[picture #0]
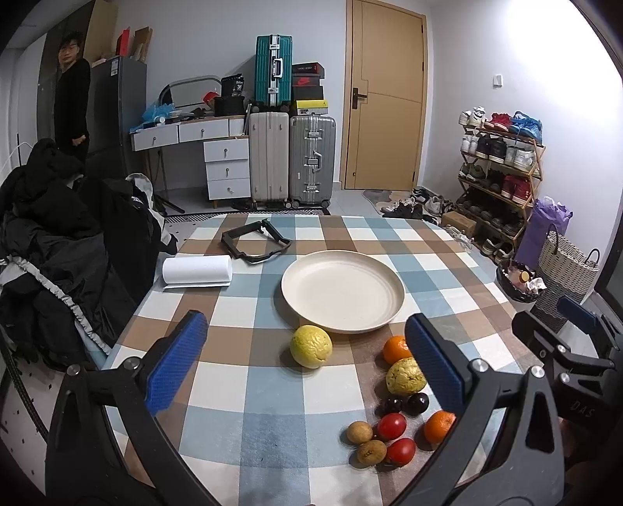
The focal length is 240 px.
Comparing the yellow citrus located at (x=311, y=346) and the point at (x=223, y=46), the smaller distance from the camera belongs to the yellow citrus located at (x=311, y=346).
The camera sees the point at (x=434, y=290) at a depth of 47cm.
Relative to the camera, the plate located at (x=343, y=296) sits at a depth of 45cm.
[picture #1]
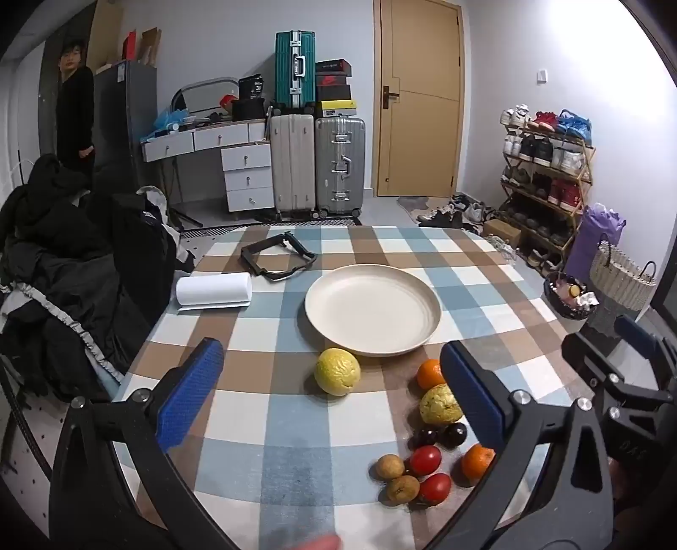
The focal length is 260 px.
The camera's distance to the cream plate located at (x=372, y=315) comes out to 45cm.
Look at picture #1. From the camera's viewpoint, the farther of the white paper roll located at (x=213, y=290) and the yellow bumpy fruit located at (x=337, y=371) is the white paper roll.
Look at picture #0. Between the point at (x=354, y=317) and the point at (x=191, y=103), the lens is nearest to the point at (x=354, y=317).
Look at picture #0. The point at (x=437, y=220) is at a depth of 184cm.
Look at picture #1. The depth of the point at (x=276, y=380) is 33cm.
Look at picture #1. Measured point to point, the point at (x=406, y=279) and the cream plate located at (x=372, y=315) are 11cm apart.
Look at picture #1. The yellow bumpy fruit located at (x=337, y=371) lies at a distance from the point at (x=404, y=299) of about 23cm.
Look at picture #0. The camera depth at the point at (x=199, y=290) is 45cm.
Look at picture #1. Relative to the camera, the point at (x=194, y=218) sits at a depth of 227cm.
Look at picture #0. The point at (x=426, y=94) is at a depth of 238cm.
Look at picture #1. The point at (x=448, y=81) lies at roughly 221cm from the camera.
